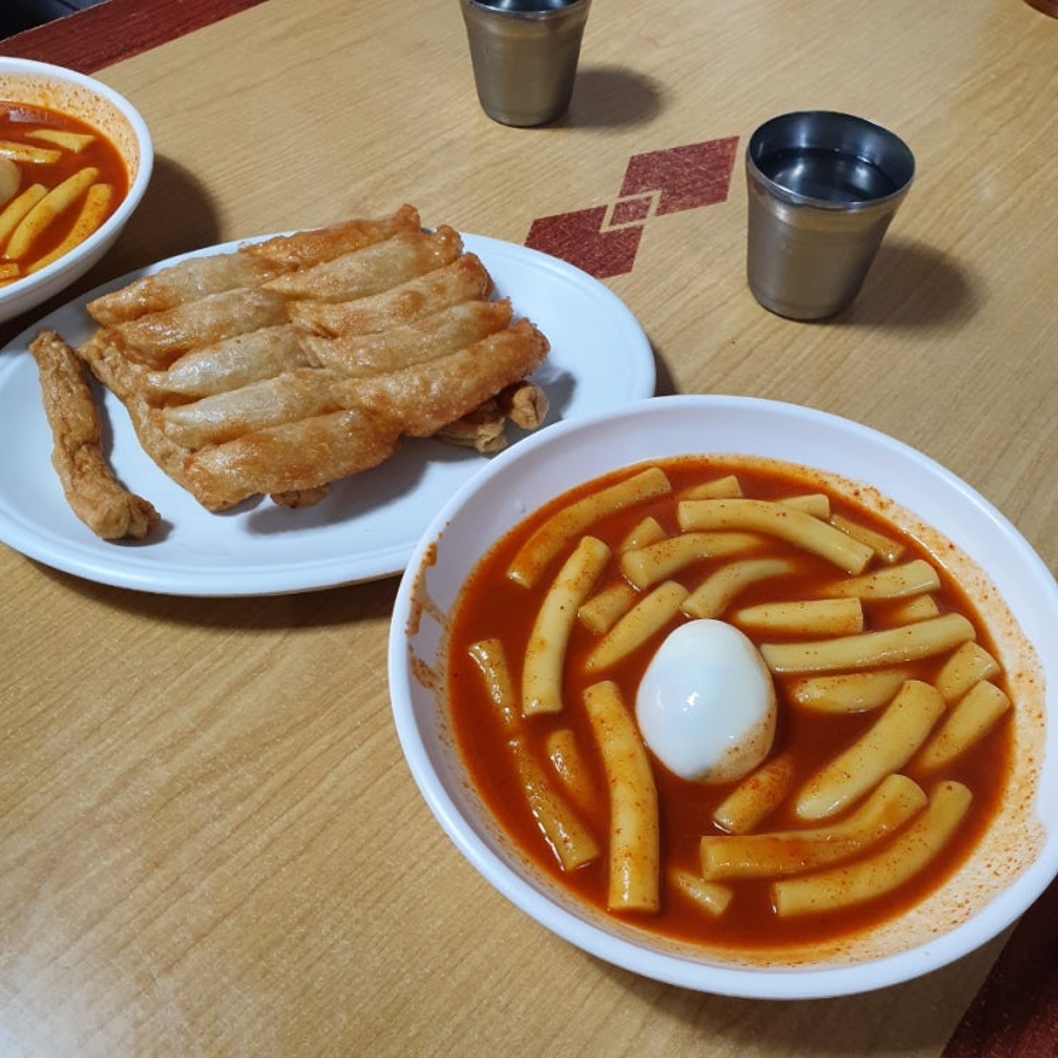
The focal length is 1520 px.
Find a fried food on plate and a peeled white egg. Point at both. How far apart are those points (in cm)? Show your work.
Fried food on plate: at (316, 359), depth ≈ 55.4 cm
Peeled white egg: at (708, 702), depth ≈ 43.8 cm
Difference in the image plane ≈ 17.0 cm
Depth difference = 55.4 - 43.8 = 11.6 cm
Total distance = √(difference in the image plane² + depth difference²) = √(17.0² + 11.6²) = 20.6 cm
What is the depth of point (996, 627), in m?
0.47
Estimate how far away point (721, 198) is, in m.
0.68
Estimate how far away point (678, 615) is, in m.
0.47
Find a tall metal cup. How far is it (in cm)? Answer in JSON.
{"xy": [819, 208], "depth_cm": 57.6}
